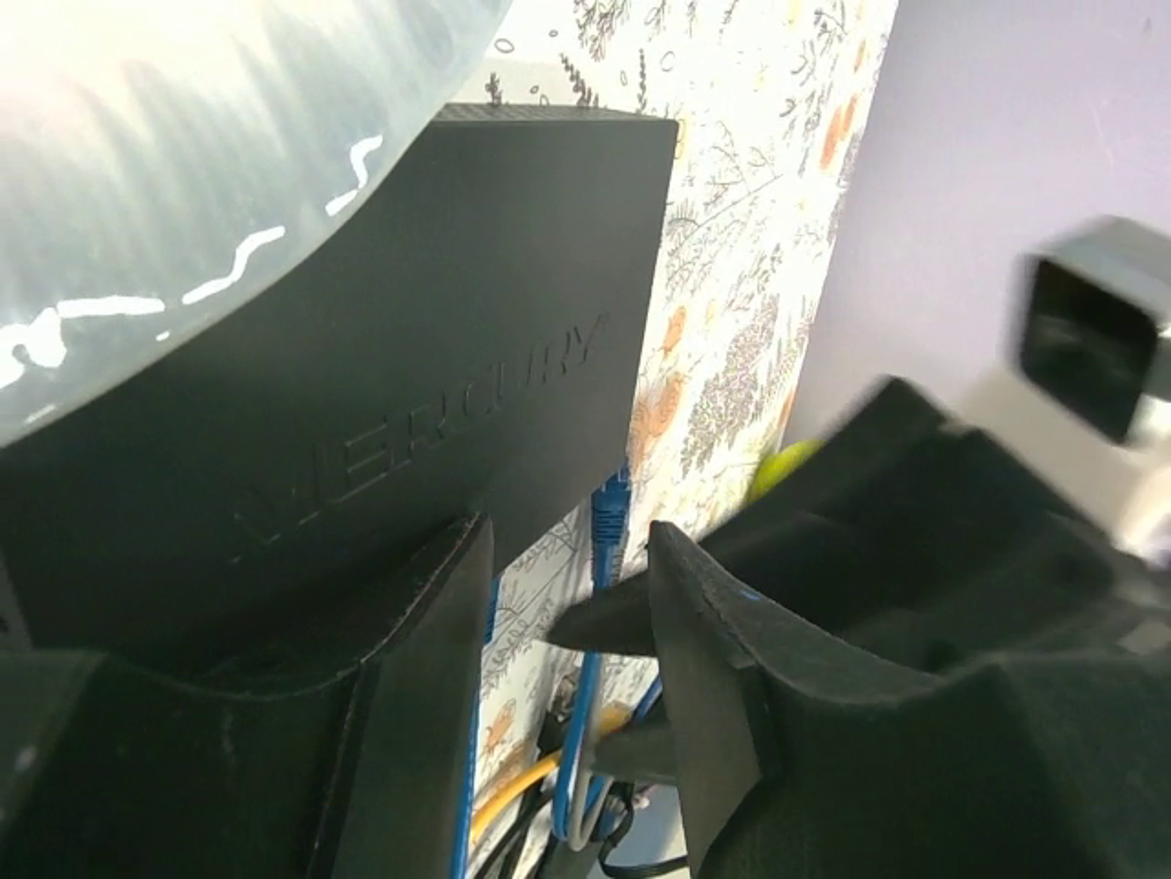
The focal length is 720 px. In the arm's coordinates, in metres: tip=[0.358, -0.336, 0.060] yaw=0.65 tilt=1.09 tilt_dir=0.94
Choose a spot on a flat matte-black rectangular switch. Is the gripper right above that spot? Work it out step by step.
Flat matte-black rectangular switch: pixel (458, 367)
Spot straight below the gripper: (488, 504)
Gap right in the image: about -0.007 m
Gap up in the image: about 0.038 m
Image right, in the arm's axes = (cos(yaw), sin(yaw)) = (cos(0.65), sin(0.65)) = (0.796, 0.605)
Image up, in the arm's axes = (-sin(yaw), cos(yaw)) = (-0.605, 0.796)
Move = gap right * image right + gap up * image up = -0.007 * (0.796, 0.605) + 0.038 * (-0.605, 0.796) = (-0.029, 0.026) m
Goal = tip + move = (0.358, -0.336) + (-0.029, 0.026) = (0.329, -0.310) m
Length of the move = sqrt((-0.029)^2 + 0.026^2) = 0.039 m
Lined up (within 0.02 m)? 0.039 >= 0.02, so no
